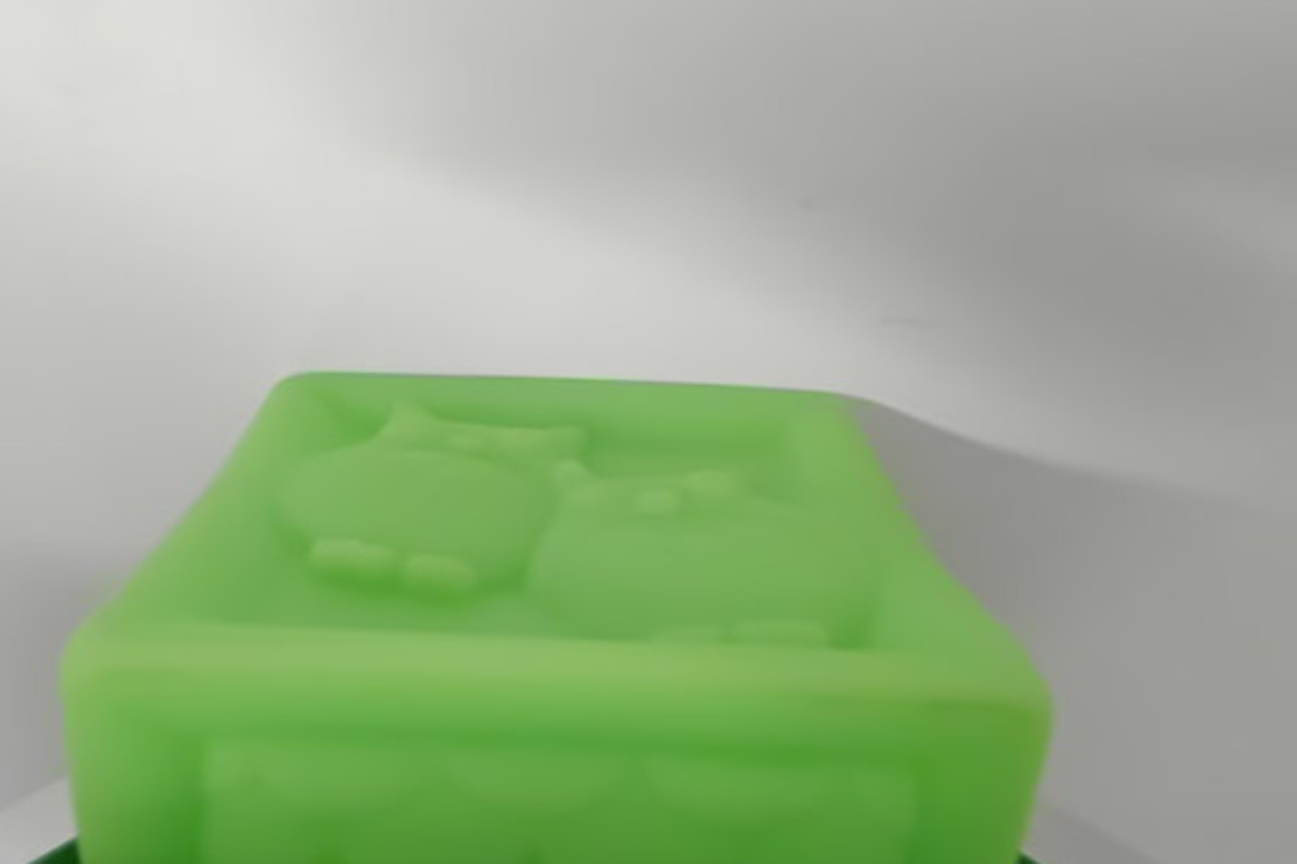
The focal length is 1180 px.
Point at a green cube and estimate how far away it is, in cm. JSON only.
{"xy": [492, 662], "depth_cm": 6.8}
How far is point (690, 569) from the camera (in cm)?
7.8
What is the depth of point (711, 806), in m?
0.070
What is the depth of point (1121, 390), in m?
0.112
